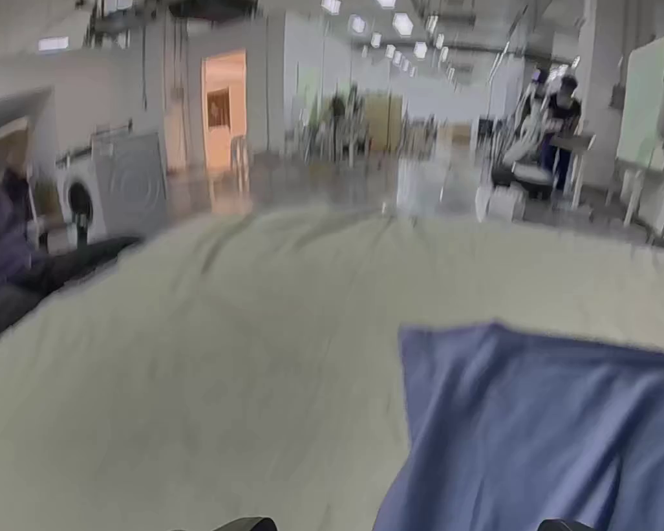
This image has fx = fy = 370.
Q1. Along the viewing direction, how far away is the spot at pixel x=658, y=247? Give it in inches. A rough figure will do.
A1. 99

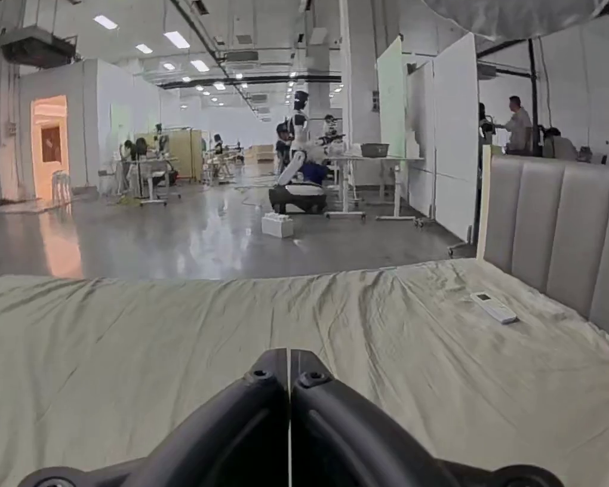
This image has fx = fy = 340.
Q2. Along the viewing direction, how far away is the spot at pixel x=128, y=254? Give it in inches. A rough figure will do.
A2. 110

